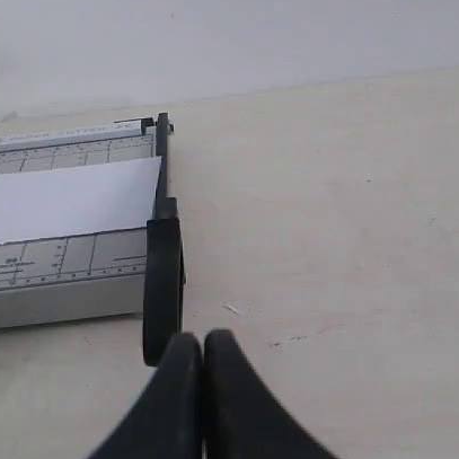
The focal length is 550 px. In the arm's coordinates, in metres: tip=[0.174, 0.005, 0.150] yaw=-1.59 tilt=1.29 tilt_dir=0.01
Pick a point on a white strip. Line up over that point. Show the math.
White strip: at (17, 206)
Where the gripper would land: below the picture
Error right in the picture ≈ -0.154 m
Error up in the picture ≈ 0.283 m
Picture right, in the arm's axes = (cos(yaw), sin(yaw)) = (cos(-1.59), sin(-1.59)) = (-0.019, -1.000)
Picture up, in the arm's axes = (-sin(yaw), cos(yaw)) = (1.000, -0.019)
Move = error right × picture right + error up × picture up = -0.154 × (-0.019, -1.000) + 0.283 × (1.000, -0.019) = (0.286, 0.149) m
New position = tip + move = (0.174, 0.005) + (0.286, 0.149) = (0.460, 0.154) m
Length of the move = √(0.286² + 0.149²) = 0.322 m
Already lined up (within 0.02 m)? 0.322 ≥ 0.02, so no
